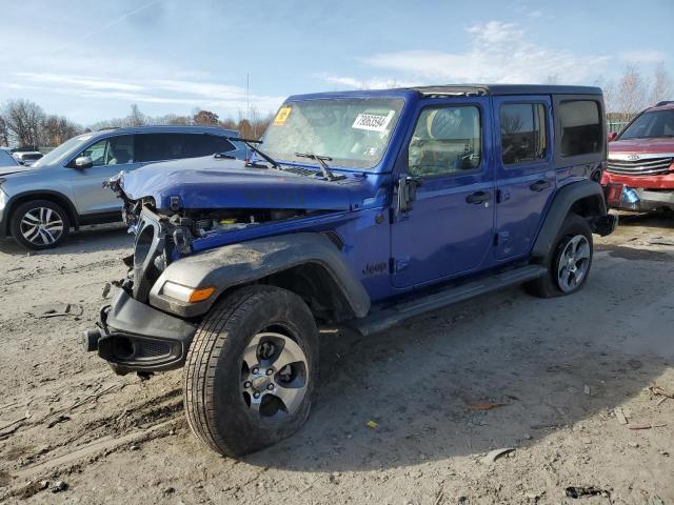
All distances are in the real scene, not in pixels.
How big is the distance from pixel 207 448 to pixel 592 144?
4672mm

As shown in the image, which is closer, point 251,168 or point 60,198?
point 251,168

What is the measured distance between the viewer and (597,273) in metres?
6.24

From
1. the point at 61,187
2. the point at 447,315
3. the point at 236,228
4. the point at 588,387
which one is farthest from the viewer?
the point at 61,187

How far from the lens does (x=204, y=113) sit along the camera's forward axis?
20719 millimetres

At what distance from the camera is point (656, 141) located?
9211 millimetres

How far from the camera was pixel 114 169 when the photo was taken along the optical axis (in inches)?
340

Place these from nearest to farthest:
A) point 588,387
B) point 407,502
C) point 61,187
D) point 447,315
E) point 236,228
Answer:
point 407,502 → point 236,228 → point 588,387 → point 447,315 → point 61,187

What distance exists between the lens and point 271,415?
9.99 feet

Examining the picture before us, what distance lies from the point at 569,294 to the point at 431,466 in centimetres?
330

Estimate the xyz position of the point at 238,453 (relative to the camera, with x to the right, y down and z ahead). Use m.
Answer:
(-0.52, 1.07, 2.85)

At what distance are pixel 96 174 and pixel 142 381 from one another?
576 centimetres

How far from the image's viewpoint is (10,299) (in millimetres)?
5496

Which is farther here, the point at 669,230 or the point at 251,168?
the point at 669,230

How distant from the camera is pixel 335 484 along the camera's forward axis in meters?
2.71

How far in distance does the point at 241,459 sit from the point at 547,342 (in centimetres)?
271

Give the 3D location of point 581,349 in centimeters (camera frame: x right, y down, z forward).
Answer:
(194, 77, 424)

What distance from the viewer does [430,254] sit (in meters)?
3.99

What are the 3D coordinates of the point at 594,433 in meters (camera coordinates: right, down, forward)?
(1.48, 1.05, 3.09)

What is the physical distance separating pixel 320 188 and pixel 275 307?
2.89 ft

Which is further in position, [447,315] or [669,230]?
[669,230]

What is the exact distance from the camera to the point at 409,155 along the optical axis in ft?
12.3

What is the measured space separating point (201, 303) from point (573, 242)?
399 centimetres
